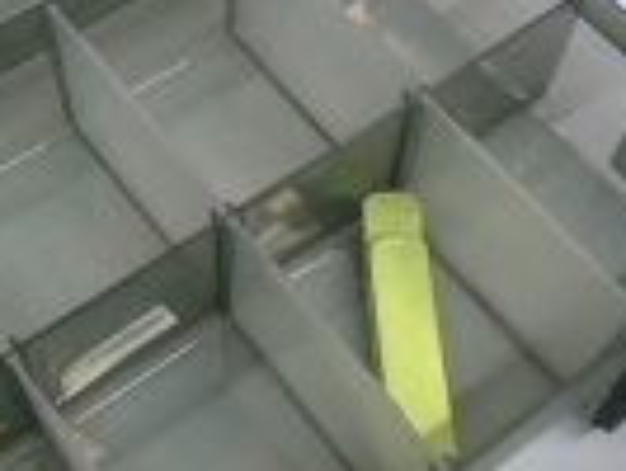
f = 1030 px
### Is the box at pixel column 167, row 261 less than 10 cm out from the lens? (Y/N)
N.

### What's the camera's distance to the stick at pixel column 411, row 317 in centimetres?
21.8 cm.

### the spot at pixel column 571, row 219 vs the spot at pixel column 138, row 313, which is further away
The spot at pixel column 571, row 219.

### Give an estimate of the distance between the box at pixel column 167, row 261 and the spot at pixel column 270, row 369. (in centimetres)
4.4 cm.

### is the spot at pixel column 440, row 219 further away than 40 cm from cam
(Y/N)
N.

